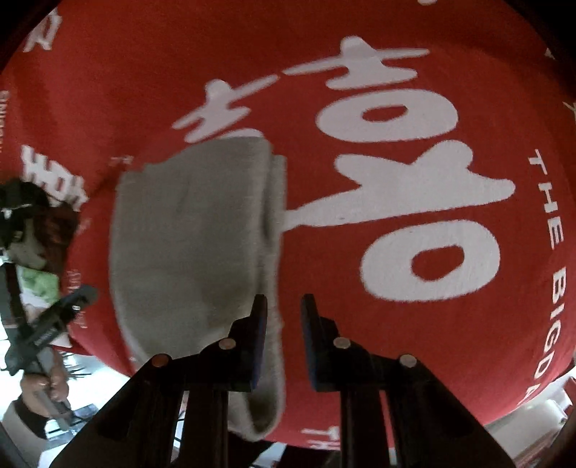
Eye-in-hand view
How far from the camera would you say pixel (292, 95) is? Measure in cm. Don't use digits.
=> Twenty-three centimetres.
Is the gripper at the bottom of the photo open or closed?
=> It is open.
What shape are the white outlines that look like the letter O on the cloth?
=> They are rounded oval rings.
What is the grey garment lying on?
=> The grey garment is lying on a red cloth with white markings.
